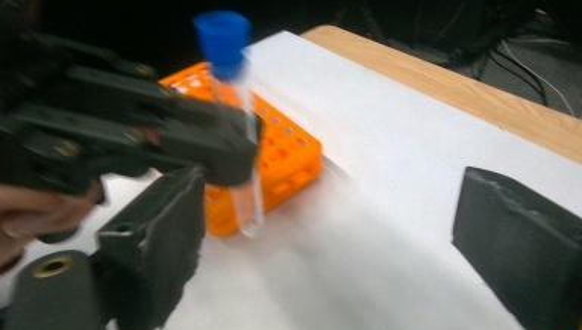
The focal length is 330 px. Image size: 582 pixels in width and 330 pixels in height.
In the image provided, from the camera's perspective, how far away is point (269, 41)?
0.577 meters

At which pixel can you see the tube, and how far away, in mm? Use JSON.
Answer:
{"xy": [247, 208], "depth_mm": 161}

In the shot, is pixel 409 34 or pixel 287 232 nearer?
pixel 287 232

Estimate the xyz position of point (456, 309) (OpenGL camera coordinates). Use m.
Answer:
(0.119, -0.104, -0.232)

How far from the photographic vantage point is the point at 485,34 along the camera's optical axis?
1537 millimetres

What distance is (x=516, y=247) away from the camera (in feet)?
0.233

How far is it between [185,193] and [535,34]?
2.144 m

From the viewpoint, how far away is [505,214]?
0.241 ft

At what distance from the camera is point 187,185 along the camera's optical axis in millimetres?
81

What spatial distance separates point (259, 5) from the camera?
1.251 metres

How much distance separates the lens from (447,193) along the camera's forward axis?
0.303 metres

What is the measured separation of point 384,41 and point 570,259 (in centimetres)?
160.3

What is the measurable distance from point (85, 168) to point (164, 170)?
0.027 meters

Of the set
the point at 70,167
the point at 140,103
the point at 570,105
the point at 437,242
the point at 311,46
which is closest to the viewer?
the point at 70,167

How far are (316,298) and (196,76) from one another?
314 mm

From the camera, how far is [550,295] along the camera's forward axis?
0.062 metres

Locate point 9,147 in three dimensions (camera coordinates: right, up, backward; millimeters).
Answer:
(-95, 6, -112)
